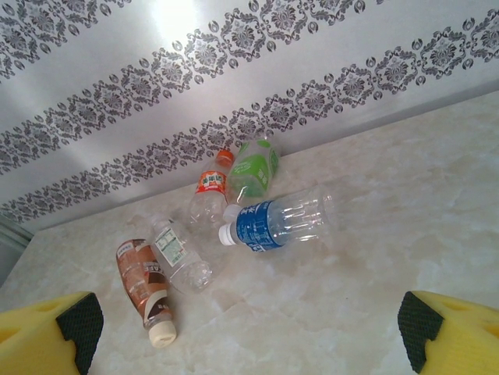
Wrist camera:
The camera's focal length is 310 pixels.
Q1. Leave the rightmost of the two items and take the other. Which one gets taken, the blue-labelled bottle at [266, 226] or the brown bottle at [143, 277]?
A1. the brown bottle

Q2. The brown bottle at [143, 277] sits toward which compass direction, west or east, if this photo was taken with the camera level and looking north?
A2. west

